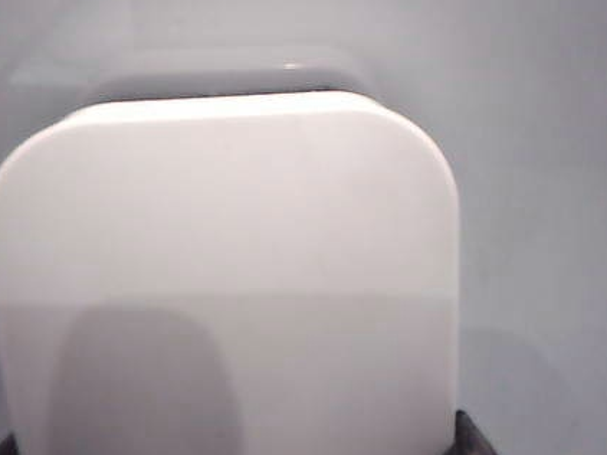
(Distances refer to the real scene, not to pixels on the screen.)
> Find the distance between the spot at <164, 269> and the spot at <212, 261>.
around 0.6cm
> What depth would a depth sensor at the camera report for the spot at <25, 437>?
around 8.4cm
> How far is the spot at <164, 269> from me, looking through this camera?
around 7.8cm
> please estimate depth for the spot at <215, 219>
around 7.6cm
> How far are the spot at <215, 219> and the spot at <179, 226> from each other?
around 0.4cm
> What is the depth value of the spot at <179, 226>?
around 7.6cm
> Check whether the distance from the camera to the spot at <212, 261> exceeds 5cm. Return a boolean.
true
